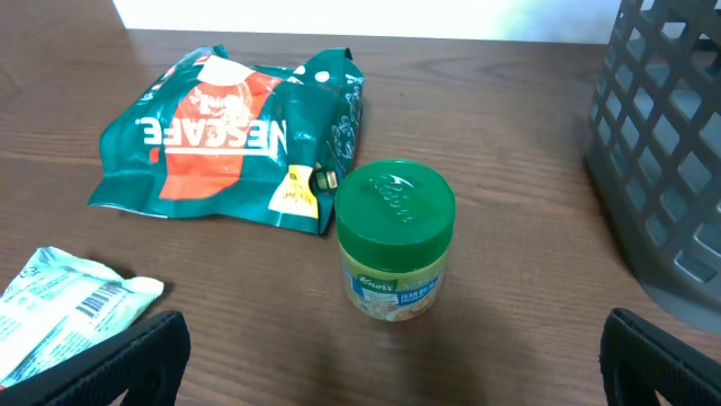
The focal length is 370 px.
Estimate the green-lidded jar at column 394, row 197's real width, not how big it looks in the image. approximately 2.3 in
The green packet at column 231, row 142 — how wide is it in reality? approximately 4.8 in
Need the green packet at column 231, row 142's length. approximately 7.9 in
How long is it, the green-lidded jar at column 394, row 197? approximately 3.9 in
